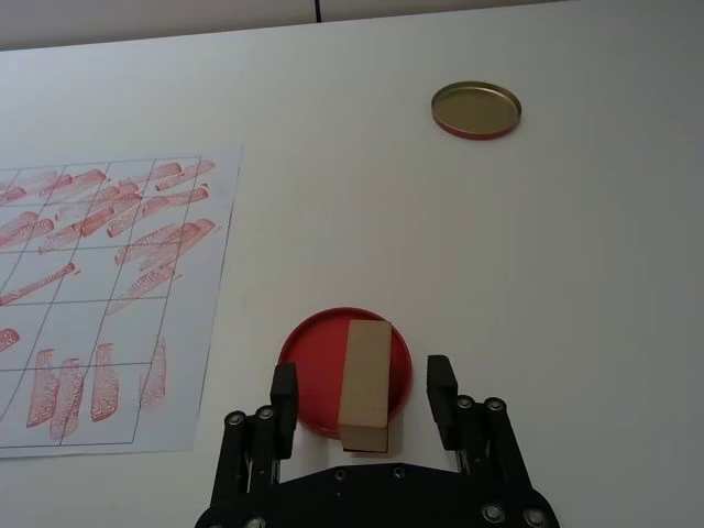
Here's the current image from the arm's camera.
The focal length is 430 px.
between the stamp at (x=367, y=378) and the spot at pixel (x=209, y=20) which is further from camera the spot at pixel (x=209, y=20)
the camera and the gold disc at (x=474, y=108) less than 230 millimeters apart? no
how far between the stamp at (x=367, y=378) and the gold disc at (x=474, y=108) roughly 241 millimeters
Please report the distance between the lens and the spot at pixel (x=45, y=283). roughly 256 millimeters
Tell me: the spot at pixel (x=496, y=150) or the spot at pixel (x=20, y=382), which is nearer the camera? the spot at pixel (x=20, y=382)
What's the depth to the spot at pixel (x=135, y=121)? roughly 335 millimeters
